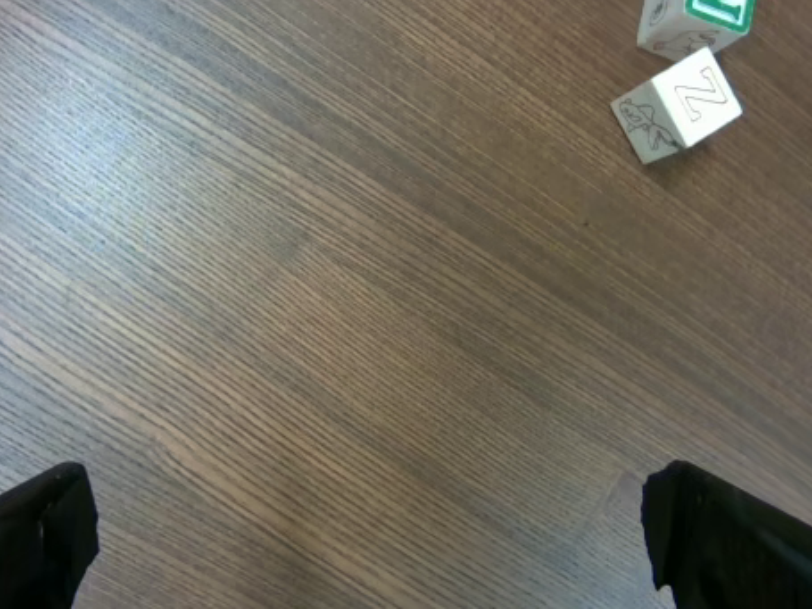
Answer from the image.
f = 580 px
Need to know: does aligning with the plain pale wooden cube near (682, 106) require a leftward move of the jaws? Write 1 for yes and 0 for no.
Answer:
0
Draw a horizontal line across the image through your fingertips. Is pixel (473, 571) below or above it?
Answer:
Pixel (473, 571) appears below the fingertips in the image.
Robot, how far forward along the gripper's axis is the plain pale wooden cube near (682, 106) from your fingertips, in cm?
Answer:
That'd be 16 centimeters.
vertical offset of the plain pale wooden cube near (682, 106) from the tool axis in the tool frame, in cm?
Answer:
Go 4 centimeters up.
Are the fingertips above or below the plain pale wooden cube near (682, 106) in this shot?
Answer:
The fingertips appear below the plain pale wooden cube near (682, 106) in the shot.
